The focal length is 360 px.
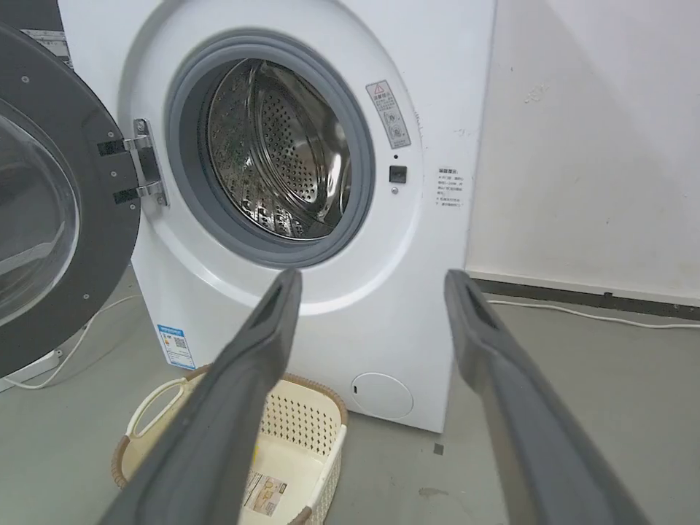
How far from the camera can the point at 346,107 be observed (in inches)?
17.45

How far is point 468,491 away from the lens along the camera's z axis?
568 millimetres

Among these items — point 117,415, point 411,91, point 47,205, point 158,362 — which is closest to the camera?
point 411,91

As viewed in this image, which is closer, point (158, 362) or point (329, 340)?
point (329, 340)

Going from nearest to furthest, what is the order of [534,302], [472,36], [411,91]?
1. [472,36]
2. [411,91]
3. [534,302]

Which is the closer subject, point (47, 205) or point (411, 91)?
point (411, 91)

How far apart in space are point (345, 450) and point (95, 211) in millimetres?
558

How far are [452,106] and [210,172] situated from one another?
0.430m

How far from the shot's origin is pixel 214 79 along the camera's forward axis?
1.735 feet

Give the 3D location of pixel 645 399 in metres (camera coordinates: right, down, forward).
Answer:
(0.603, 0.280, 0.695)

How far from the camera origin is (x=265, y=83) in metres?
0.700

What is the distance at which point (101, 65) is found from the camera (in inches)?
20.42

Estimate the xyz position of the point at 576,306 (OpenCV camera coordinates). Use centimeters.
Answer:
(63.6, 12.4, 98.0)

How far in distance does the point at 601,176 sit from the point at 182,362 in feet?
3.456

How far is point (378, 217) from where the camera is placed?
1.634 ft

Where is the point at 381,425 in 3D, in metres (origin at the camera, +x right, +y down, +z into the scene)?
(0.061, 0.312, 0.687)

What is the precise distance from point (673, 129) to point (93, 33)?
1.098 metres

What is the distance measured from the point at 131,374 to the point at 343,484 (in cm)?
56.1

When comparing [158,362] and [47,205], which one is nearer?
[47,205]

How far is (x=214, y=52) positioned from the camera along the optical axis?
1.566 feet

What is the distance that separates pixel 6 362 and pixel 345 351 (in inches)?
18.66

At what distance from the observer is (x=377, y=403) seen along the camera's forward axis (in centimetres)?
64.4

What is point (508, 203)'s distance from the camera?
93.3 centimetres
